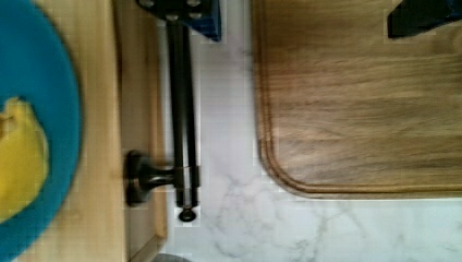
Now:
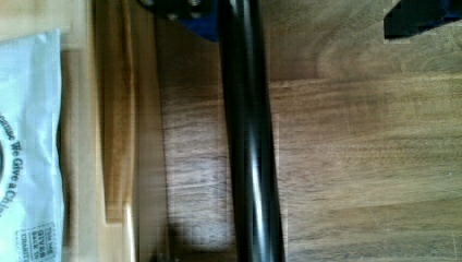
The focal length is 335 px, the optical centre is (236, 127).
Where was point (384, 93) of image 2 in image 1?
out of view
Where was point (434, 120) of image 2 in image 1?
out of view
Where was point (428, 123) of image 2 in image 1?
out of view
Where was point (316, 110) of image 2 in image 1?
[451, 73]
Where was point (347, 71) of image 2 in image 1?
out of view
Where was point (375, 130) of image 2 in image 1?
out of view
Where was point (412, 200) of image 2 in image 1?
out of view
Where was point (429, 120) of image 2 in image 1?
out of view
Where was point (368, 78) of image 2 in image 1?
out of view
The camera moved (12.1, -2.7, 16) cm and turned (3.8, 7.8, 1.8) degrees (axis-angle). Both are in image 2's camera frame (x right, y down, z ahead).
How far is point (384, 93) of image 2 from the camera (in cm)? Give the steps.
In image 1: out of view, so can't triangulate
Estimated depth ≈ 22.8 cm
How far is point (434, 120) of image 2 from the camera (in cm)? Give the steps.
In image 1: out of view, so can't triangulate
Estimated depth ≈ 23.0 cm
